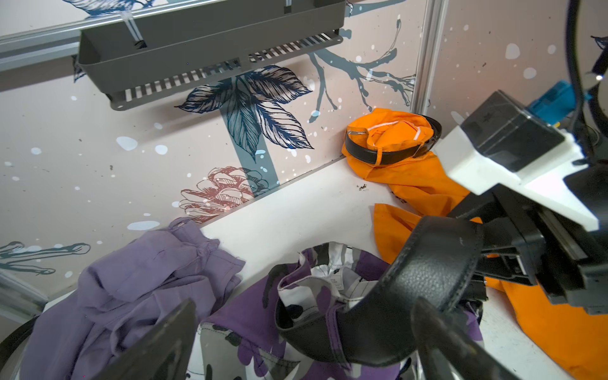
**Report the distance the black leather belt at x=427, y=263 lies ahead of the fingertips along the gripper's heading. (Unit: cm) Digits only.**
3.3

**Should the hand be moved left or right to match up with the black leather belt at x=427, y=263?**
right

